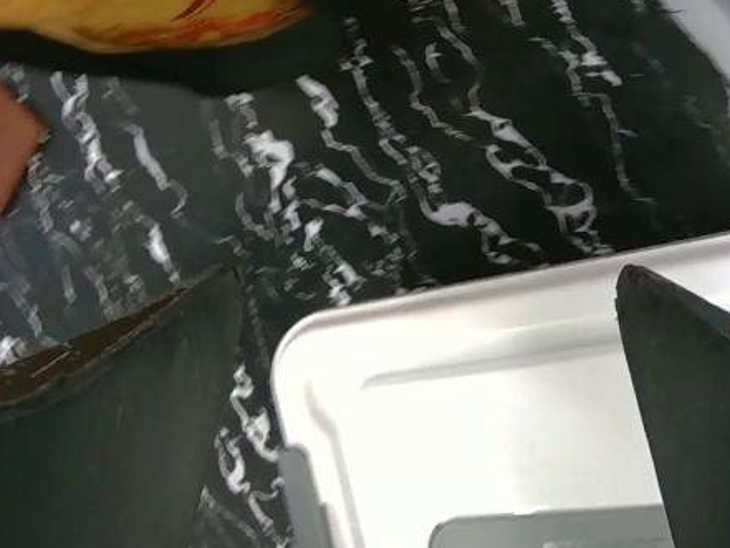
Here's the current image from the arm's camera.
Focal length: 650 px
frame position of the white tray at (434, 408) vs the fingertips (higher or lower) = lower
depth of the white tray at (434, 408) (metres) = 0.256
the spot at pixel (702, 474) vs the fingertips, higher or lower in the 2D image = lower
